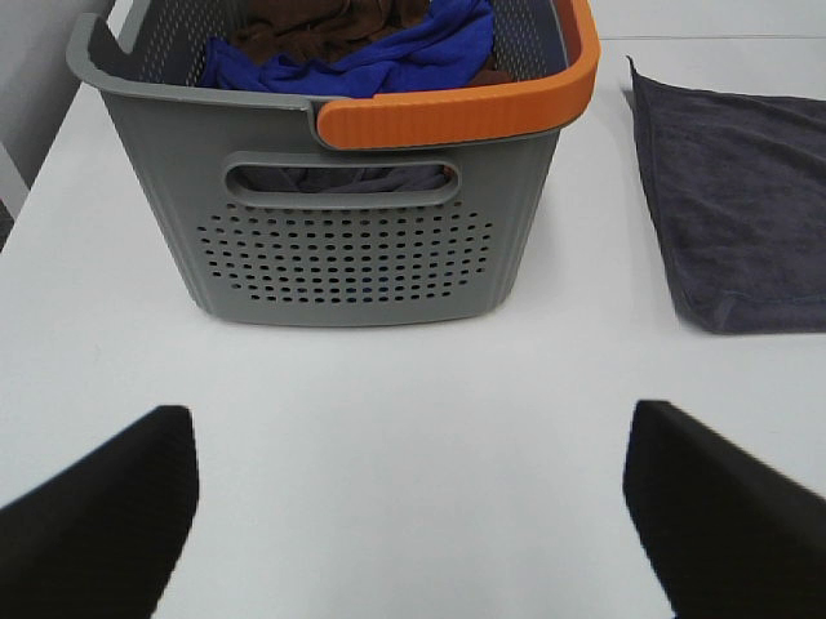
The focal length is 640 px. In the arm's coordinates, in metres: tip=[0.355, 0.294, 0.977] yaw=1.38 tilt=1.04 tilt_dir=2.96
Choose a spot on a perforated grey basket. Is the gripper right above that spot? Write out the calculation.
Perforated grey basket: pixel (347, 245)
Spot straight below the gripper: below the picture
Error right in the picture ≈ -0.034 m
Error up in the picture ≈ 0.196 m
Picture right, in the arm's axes = (cos(yaw), sin(yaw)) = (cos(1.38), sin(1.38)) = (0.190, 0.982)
Picture up, in the arm's axes = (-sin(yaw), cos(yaw)) = (-0.982, 0.190)
Move = error right × picture right + error up × picture up = -0.034 × (0.190, 0.982) + 0.196 × (-0.982, 0.190) = (-0.199, 0.004) m
Goal = tip + move = (0.355, 0.294) + (-0.199, 0.004) = (0.156, 0.298) m
Distance to move = √((-0.199)² + 0.004²) = 0.199 m
Lined up (within 0.02 m)? 0.199 ≥ 0.02, so no
